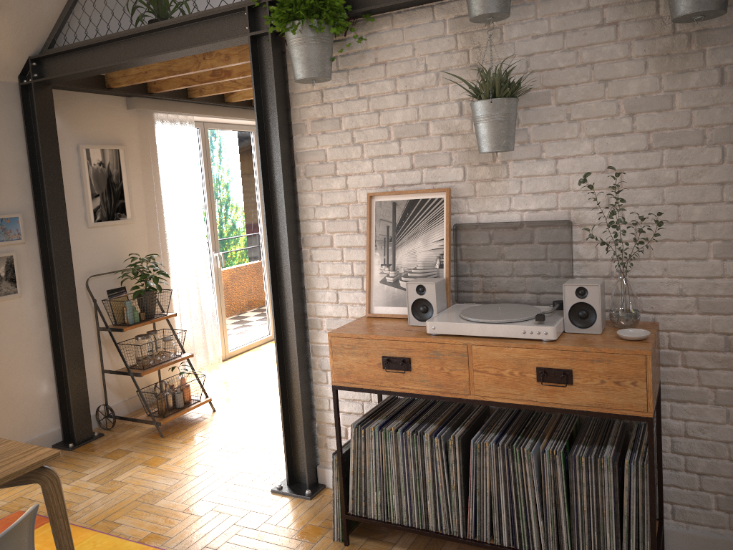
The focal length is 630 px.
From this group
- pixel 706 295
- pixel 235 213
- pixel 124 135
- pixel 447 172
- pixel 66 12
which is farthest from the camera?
pixel 235 213

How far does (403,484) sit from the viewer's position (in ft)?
8.66

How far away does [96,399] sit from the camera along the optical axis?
452 cm

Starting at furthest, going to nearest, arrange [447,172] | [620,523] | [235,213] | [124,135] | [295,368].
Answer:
[235,213] → [124,135] → [295,368] → [447,172] → [620,523]

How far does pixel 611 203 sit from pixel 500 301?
2.02ft

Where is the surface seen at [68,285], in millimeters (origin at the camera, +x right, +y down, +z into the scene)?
(-1943, 243, 4134)

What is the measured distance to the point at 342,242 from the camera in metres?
3.15

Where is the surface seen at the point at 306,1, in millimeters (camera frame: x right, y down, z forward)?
(-257, -1061, 2726)

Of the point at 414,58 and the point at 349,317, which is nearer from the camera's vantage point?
the point at 414,58

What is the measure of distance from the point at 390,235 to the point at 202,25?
5.02ft

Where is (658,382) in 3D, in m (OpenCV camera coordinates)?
(1.10, 0.51, 2.38)

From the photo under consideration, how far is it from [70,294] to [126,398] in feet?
3.37

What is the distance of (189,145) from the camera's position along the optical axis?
17.4 ft

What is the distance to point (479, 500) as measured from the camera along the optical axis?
2496 mm

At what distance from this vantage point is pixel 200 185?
5807 mm

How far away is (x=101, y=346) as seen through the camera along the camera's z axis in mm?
4399

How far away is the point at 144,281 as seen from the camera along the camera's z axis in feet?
15.1

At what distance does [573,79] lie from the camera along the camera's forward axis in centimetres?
255

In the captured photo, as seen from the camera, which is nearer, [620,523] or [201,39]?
[620,523]

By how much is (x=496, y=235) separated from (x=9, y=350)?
311cm

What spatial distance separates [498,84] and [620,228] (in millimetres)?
702

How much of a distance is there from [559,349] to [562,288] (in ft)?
0.85

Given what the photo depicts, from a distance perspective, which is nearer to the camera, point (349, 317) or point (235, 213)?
point (349, 317)
